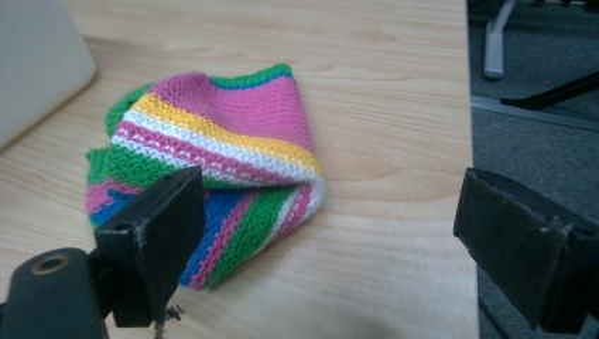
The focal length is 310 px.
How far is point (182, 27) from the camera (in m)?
0.32
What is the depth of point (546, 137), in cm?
106.2
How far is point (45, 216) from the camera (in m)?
0.17
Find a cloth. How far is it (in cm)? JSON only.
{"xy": [214, 161], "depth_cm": 13.5}
